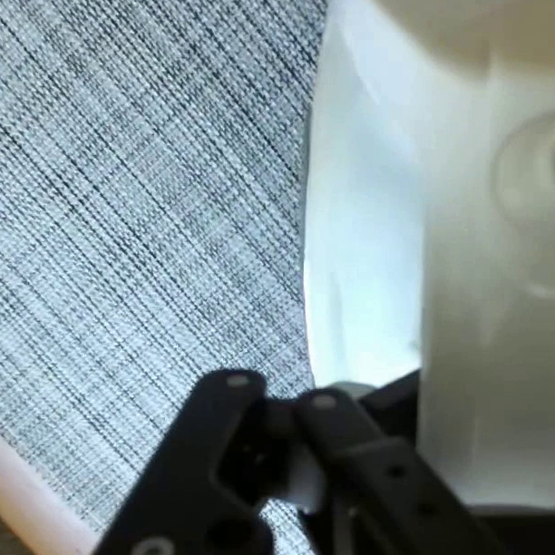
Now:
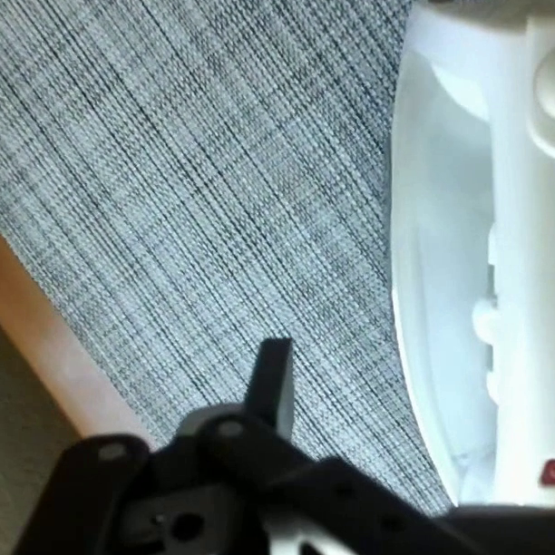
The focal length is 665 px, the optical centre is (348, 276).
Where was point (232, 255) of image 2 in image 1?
[120, 278]
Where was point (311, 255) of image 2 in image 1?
[208, 271]
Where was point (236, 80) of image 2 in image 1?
[102, 81]
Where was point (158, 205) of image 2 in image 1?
[29, 229]
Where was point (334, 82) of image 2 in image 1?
[213, 75]
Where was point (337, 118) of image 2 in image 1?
[221, 116]
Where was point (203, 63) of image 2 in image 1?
[62, 65]
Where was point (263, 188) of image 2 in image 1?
[146, 201]
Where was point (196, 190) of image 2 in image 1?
[71, 209]
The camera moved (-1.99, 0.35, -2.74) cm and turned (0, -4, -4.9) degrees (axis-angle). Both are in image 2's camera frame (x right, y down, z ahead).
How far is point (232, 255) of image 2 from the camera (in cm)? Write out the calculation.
Match in image 1: (120, 278)
Lens distortion: small
Corrected for the turn = (120, 278) rotated by (0, 4, 4.9) degrees = (171, 261)
Disparity in x = 171 - 232 = -61 px
Pixels from centre = 171 - 348 = -177 px
Depth = (focal length × move right - pixels from centre × move ahead) / disparity = (665 × (-1.99) - (-177) × (-2.74)) / (-61) = (-1323.35 - 484.98) / (-61) = -1808.33 / (-61) = 29.6 cm
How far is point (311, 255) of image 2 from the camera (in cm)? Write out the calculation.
Match in image 1: (208, 271)
Lens distortion: small
Corrected for the turn = (208, 271) rotated by (0, 4, 4.9) degrees = (257, 261)
Disparity in x = 257 - 311 = -54 px
Pixels from centre = 257 - 348 = -91 px
Depth = (focal length × move right - pixels from centre × move ahead) / disparity = (665 × (-1.99) - (-91) × (-2.74)) / (-54) = (-1323.35 - 249.34) / (-54) = -1572.69 / (-54) = 29.1 cm
